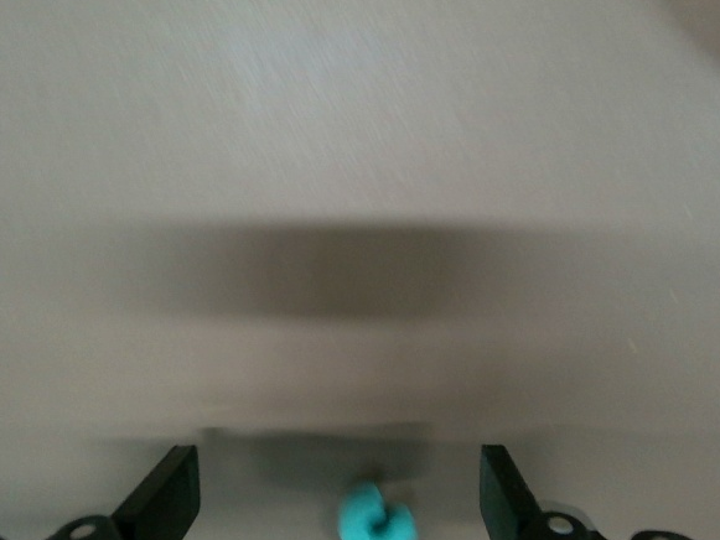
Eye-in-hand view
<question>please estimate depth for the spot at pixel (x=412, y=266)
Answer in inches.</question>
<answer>The camera is 5.9in from the spot at pixel (x=412, y=266).</answer>
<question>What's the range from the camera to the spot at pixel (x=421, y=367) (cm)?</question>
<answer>Depth: 15.8cm.</answer>
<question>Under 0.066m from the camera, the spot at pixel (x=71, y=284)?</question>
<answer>No</answer>
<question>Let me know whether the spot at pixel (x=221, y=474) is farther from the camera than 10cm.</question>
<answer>Yes</answer>
